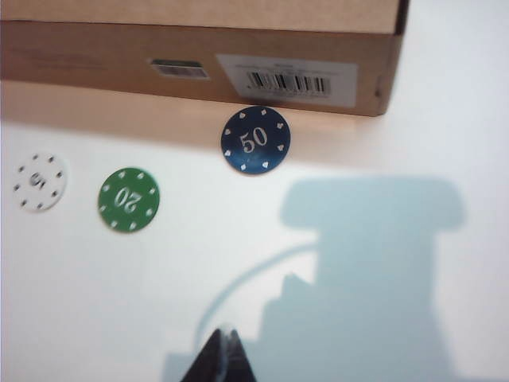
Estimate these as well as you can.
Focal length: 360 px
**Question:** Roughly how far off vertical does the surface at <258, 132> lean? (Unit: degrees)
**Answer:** Approximately 89 degrees

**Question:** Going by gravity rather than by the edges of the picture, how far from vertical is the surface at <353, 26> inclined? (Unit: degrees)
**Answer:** Approximately 86 degrees

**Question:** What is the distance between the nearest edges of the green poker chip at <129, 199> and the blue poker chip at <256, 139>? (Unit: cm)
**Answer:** Approximately 4 cm

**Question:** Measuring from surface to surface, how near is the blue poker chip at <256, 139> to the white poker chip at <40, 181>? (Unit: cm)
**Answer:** Approximately 10 cm

